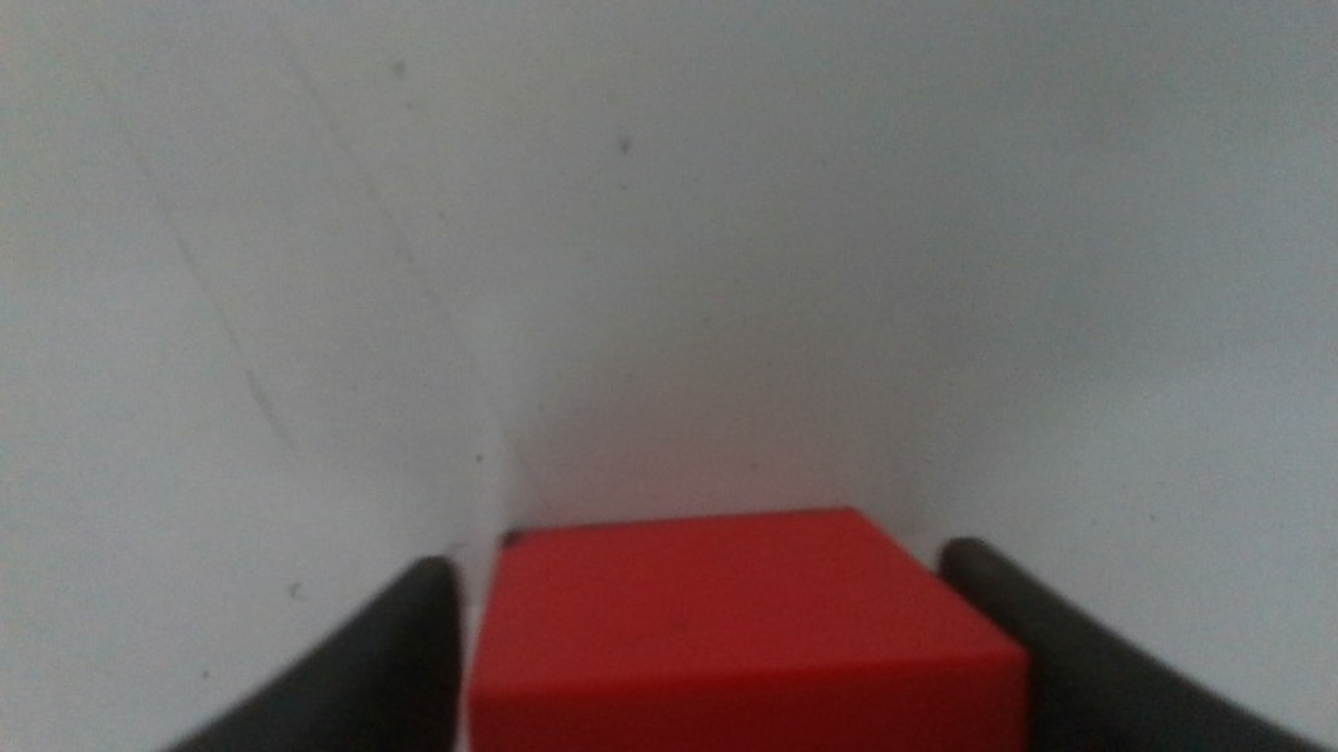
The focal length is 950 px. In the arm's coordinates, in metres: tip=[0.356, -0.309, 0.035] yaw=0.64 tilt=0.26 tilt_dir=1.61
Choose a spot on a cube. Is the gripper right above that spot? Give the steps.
Cube: at (745, 640)
Where the gripper would land: (699, 622)
Error right in the picture ≈ 0.001 m
Error up in the picture ≈ 0.008 m
Picture right, in the arm's axes = (cos(yaw), sin(yaw)) = (cos(0.64), sin(0.64)) = (0.802, 0.597)
Picture up, in the arm's axes = (-sin(yaw), cos(yaw)) = (-0.597, 0.802)
Move = error right · picture right + error up · picture up = 0.001 · (0.802, 0.597) + 0.008 · (-0.597, 0.802) = (-0.004, 0.007) m
New position = tip + move = (0.356, -0.309) + (-0.004, 0.007) = (0.352, -0.302) m
Length of the move = √((-0.004)² + 0.007²) = 0.008 m
Lined up (within 0.02 m)? 0.008 < 0.02, so yes
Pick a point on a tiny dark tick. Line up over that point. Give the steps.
Tiny dark tick: at (479, 458)
Where the gripper would land: (699, 622)
Error right in the picture ≈ -0.027 m
Error up in the picture ≈ 0.019 m
Picture right, in the arm's axes = (cos(yaw), sin(yaw)) = (cos(0.64), sin(0.64)) = (0.802, 0.597)
Picture up, in the arm's axes = (-sin(yaw), cos(yaw)) = (-0.597, 0.802)
Move = error right · picture right + error up · picture up = -0.027 · (0.802, 0.597) + 0.019 · (-0.597, 0.802) = (-0.033, -0.001) m
New position = tip + move = (0.356, -0.309) + (-0.033, -0.001) = (0.323, -0.310) m
Length of the move = √((-0.033)² + (-0.001)²) = 0.033 m
Lined up before moving (within 0.02 m)? 0.033 ≥ 0.02, so no
